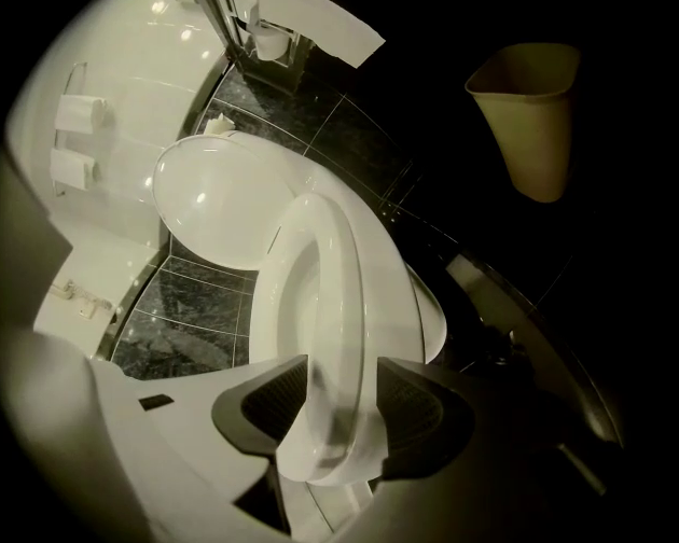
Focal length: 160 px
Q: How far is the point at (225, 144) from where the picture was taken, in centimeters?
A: 28.1cm
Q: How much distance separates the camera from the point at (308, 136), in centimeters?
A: 48.9cm
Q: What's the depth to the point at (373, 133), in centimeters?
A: 52.7cm
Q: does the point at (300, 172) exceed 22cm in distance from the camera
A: yes
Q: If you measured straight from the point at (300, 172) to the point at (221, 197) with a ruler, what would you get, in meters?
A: 0.217m
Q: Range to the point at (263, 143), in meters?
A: 0.333m
